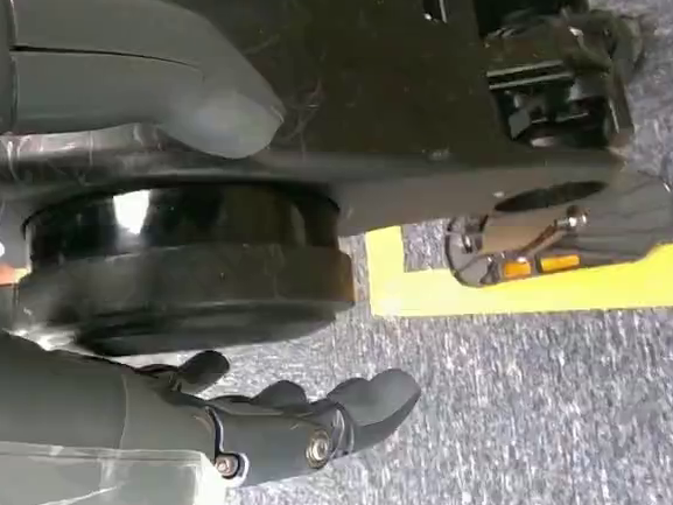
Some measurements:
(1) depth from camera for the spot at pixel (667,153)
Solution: 30.7 cm
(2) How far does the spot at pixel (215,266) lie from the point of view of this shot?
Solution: 8.9 cm
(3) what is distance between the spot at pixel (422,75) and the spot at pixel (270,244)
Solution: 5.2 cm
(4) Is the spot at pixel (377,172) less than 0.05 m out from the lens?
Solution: nope
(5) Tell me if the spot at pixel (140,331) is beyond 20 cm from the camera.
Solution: nope
